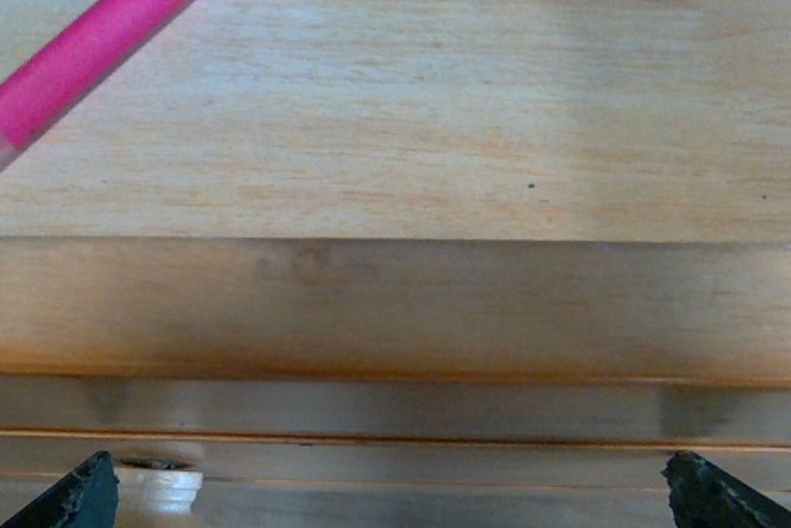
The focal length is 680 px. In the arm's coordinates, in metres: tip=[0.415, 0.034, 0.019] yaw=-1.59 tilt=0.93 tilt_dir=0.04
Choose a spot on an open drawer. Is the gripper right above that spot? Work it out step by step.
Open drawer: at (325, 310)
Where the gripper would land: (379, 468)
Offset right in the picture ≈ -0.005 m
Offset up in the picture ≈ 0.010 m
Picture right, in the arm's axes = (cos(yaw), sin(yaw)) = (cos(-1.59), sin(-1.59)) = (-0.019, -1.000)
Picture up, in the arm's axes = (-sin(yaw), cos(yaw)) = (1.000, -0.019)
Move = offset right × picture right + offset up × picture up = -0.005 × (-0.019, -1.000) + 0.010 × (1.000, -0.019) = (0.010, 0.005) m
New position = tip + move = (0.415, 0.034) + (0.010, 0.005) = (0.425, 0.039) m
Distance to move = √(0.010² + 0.005²) = 0.011 m
Lined up (within 0.02 m)? 0.011 < 0.02, so yes
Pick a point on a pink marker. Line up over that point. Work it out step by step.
Pink marker: at (60, 69)
Where the gripper would land: (379, 468)
Offset right in the picture ≈ -0.087 m
Offset up in the picture ≈ 0.119 m
Picture right, in the arm's axes = (cos(yaw), sin(yaw)) = (cos(-1.59), sin(-1.59)) = (-0.019, -1.000)
Picture up, in the arm's axes = (-sin(yaw), cos(yaw)) = (1.000, -0.019)
Move = offset right × picture right + offset up × picture up = -0.087 × (-0.019, -1.000) + 0.119 × (1.000, -0.019) = (0.121, 0.085) m
New position = tip + move = (0.415, 0.034) + (0.121, 0.085) = (0.536, 0.119) m
Distance to move = √(0.121² + 0.085²) = 0.148 m
Lined up already (within 0.02 m)? 0.148 ≥ 0.02, so no
